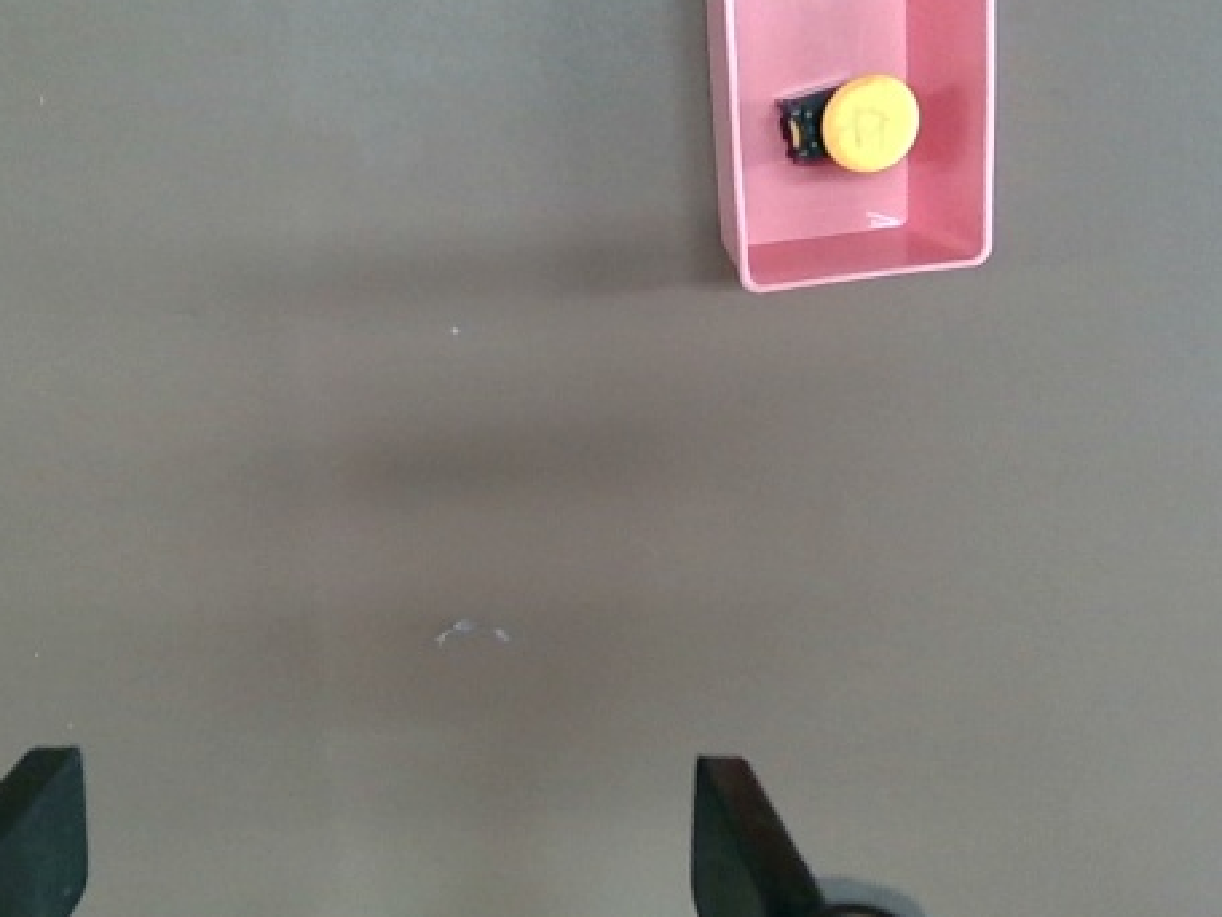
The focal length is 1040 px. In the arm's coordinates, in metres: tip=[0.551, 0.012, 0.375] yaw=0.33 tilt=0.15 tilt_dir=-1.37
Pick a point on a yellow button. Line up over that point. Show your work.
Yellow button: pixel (874, 111)
Spot straight below the gripper: (453, 329)
Offset right in the image ≈ 0.174 m
Offset up in the image ≈ 0.105 m
Image right, in the arm's axes = (cos(yaw), sin(yaw)) = (cos(0.33), sin(0.33)) = (0.946, 0.324)
Image up, in the arm's axes = (-sin(yaw), cos(yaw)) = (-0.324, 0.946)
Move = offset right × image right + offset up × image up = 0.174 × (0.946, 0.324) + 0.105 × (-0.324, 0.946) = (0.131, 0.156) m
Target = tip + move = (0.551, 0.012) + (0.131, 0.156) = (0.682, 0.168) m
Length of the move = √(0.131² + 0.156²) = 0.204 m
Already lined up (within 0.02 m)? 0.204 ≥ 0.02, so no
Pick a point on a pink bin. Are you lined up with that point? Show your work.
Pink bin: pixel (821, 9)
Spot straight below the gripper: (453, 329)
Offset right in the image ≈ 0.174 m
Offset up in the image ≈ 0.152 m
Image right, in the arm's axes = (cos(yaw), sin(yaw)) = (cos(0.33), sin(0.33)) = (0.946, 0.324)
Image up, in the arm's axes = (-sin(yaw), cos(yaw)) = (-0.324, 0.946)
Move = offset right × image right + offset up × image up = 0.174 × (0.946, 0.324) + 0.152 × (-0.324, 0.946) = (0.115, 0.200) m
Target = tip + move = (0.551, 0.012) + (0.115, 0.200) = (0.666, 0.212) m
Length of the move = √(0.115² + 0.200²) = 0.231 m
Lined up (within 0.02 m)? 0.231 ≥ 0.02, so no
